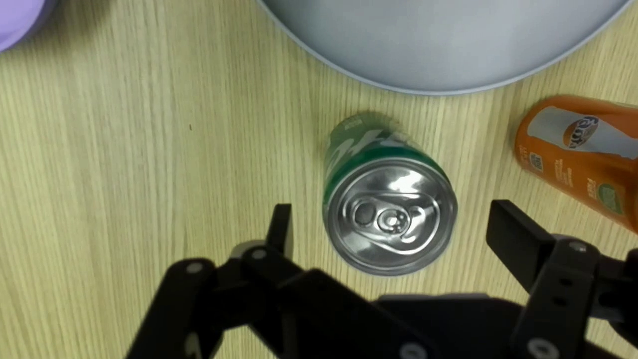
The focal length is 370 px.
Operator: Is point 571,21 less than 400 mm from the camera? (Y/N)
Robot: Y
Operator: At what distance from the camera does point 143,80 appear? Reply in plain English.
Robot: Point 143,80 is at a depth of 226 mm.
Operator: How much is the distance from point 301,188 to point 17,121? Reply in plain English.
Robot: The 3D distance between point 301,188 and point 17,121 comes to 186 mm.
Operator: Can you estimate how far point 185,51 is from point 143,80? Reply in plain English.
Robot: Measured point to point, point 143,80 and point 185,51 are 32 mm apart.
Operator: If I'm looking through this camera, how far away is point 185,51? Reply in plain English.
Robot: The scene depth at point 185,51 is 222 mm.
